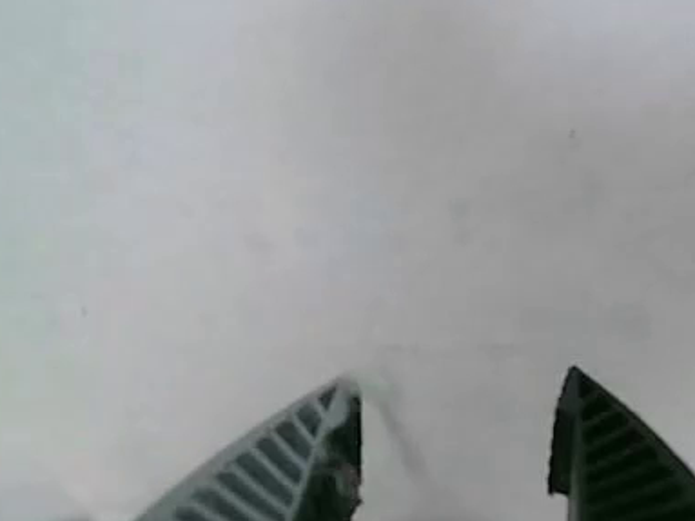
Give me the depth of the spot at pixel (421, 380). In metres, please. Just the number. 0.174
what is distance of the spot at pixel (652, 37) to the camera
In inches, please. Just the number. 6.5
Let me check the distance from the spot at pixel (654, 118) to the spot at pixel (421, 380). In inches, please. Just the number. 2.8
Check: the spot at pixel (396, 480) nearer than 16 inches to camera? yep
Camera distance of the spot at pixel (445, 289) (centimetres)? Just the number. 17.3
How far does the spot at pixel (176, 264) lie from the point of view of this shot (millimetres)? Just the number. 186
